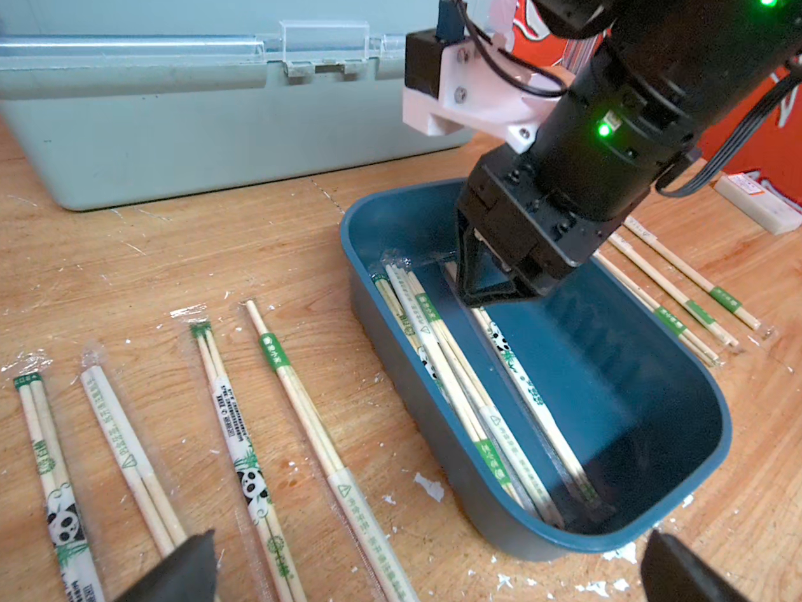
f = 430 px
Query: Which side of the image, left or right, is nearer to the shallow dark blue plastic tray at pixel (632, 396)?
Result: right
Query: For someone facing the lens head-on, which arm, right or left, could reach the shallow dark blue plastic tray at pixel (632, 396) without crossing their body?
Result: left
